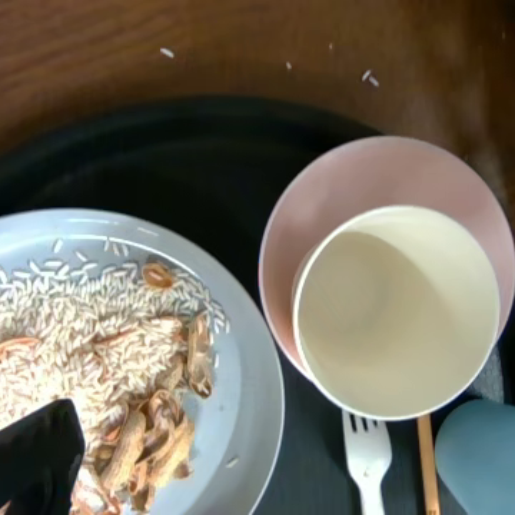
Would you say the pink bowl at pixel (x=386, y=170) sits to the left of the claw? Reply YES or NO.
NO.
Would you say my fingertips are to the right of the wooden chopstick at pixel (x=425, y=429)? Reply YES or NO.
NO.
To bring the pink bowl at pixel (x=386, y=170) over to the wooden chopstick at pixel (x=425, y=429), does the robot need to move it down or up in the image?
Down.
Does pushing the gripper 0.18 m ahead make its fingertips undershoot the wooden chopstick at pixel (x=425, y=429)? Reply YES or NO.
NO.
